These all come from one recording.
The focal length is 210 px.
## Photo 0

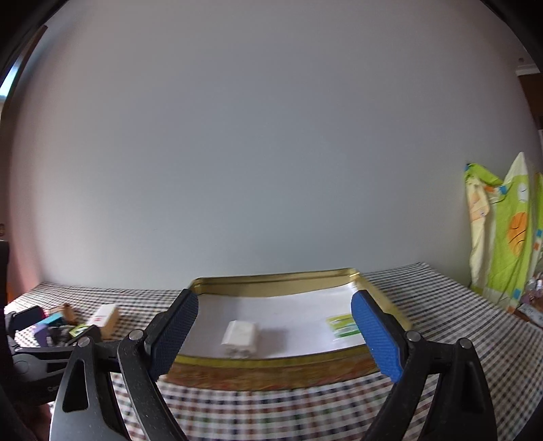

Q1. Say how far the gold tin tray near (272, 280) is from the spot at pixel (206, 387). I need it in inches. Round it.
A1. They're about 8 inches apart.

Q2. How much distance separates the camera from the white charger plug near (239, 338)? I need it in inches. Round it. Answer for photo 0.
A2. About 8 inches from the camera.

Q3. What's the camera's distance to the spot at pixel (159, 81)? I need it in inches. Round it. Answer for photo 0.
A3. That's 11 inches.

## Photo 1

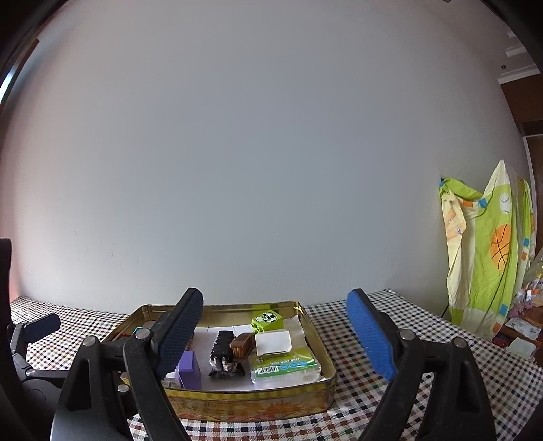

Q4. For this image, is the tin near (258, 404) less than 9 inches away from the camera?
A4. Yes

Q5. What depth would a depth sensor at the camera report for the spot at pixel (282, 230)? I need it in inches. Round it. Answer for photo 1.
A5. Roughly 15 inches from the viewpoint.

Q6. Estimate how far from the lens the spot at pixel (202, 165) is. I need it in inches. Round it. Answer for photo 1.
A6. The camera is 14 inches from the spot at pixel (202, 165).

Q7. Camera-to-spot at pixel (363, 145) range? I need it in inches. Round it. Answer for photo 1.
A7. It's roughly 16 inches from the lens.

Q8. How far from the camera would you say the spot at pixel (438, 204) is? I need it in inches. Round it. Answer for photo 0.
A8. Close to 16 inches.

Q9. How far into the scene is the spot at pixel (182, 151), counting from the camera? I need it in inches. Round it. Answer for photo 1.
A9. I'd say 13 inches.

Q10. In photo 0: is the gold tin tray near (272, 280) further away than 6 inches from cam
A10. Yes

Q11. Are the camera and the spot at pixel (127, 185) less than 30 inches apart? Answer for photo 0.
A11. Yes

